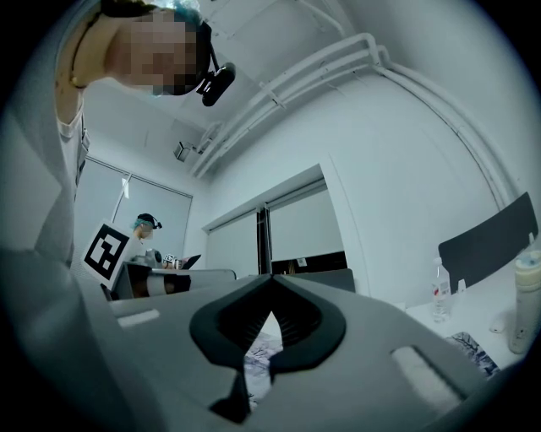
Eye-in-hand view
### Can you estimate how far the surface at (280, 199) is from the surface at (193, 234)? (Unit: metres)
1.65 m

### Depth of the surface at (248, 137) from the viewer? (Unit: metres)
1.98 m

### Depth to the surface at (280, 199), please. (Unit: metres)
1.32 m

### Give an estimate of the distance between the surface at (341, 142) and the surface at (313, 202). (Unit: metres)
0.55 m

